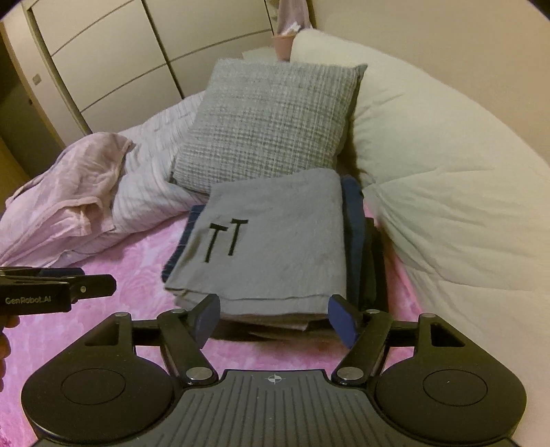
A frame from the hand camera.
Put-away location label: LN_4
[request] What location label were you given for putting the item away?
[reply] The put-away location label is LN_4.
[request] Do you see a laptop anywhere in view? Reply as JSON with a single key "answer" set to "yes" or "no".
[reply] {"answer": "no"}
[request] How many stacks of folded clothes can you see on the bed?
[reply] There is one stack of folded clothes.
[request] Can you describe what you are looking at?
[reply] A stack of folded clothes with a grey one on top sits on pink bedding beside a textured grey pillow and a large off-white cushioned item, with black gripper parts in the foreground.
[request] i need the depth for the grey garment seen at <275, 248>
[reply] 33.3 centimetres.
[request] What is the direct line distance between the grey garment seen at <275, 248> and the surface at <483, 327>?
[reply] 30.1 centimetres.
